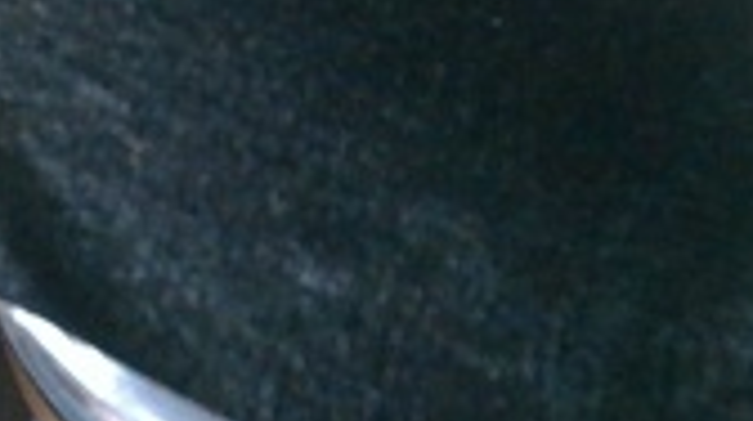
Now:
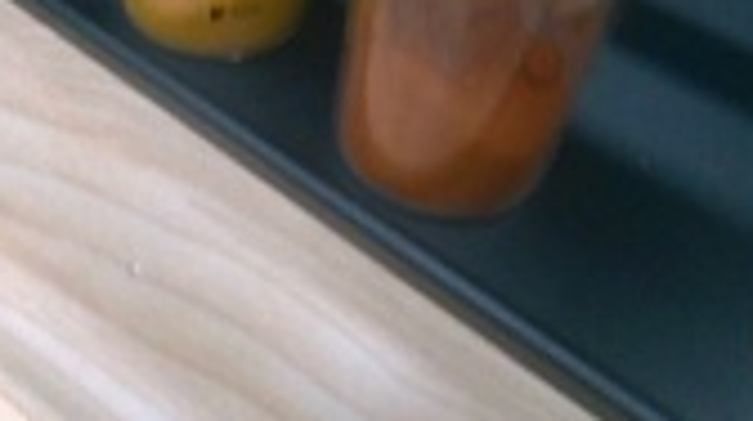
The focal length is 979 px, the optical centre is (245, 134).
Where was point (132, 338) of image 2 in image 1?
out of view
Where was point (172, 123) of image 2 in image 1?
out of view
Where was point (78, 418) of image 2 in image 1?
out of view
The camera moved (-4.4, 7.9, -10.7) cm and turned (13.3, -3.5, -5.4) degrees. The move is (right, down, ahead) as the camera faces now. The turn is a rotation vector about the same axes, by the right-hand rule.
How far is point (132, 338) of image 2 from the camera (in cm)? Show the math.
Same point in image 1: out of view, so can't triangulate
Estimated depth ≈ 22.5 cm
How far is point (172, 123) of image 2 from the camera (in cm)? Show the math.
Same point in image 1: out of view, so can't triangulate
Estimated depth ≈ 26.9 cm
